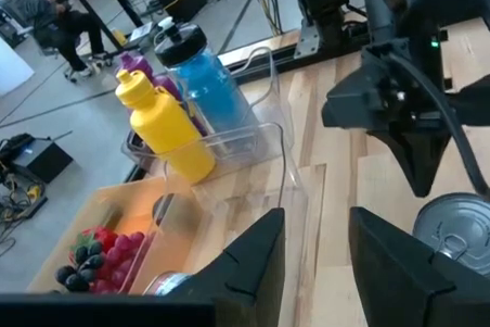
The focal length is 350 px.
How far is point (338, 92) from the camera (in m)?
0.274
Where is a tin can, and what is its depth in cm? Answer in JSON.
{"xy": [463, 225], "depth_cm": 31.8}
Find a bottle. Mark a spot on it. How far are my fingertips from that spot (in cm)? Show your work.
Where the fingertips would meet: at (319, 220), depth ~ 11.0 cm
Bottle: at (159, 122), depth ~ 49.0 cm
Ahead = object depth - fingertip depth = 49.0 - 11.0 = 38.0 cm
Right of the fingertips ~ -18.8 cm
Down from the fingertips ~ -7.0 cm
Straight-line distance = sqrt(ahead**2 + right**2 + down**2) = sqrt(38.0**2 + (-18.8)**2 + (-7.0)**2) = 43.0 cm
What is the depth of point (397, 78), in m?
0.259
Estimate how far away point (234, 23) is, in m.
3.851
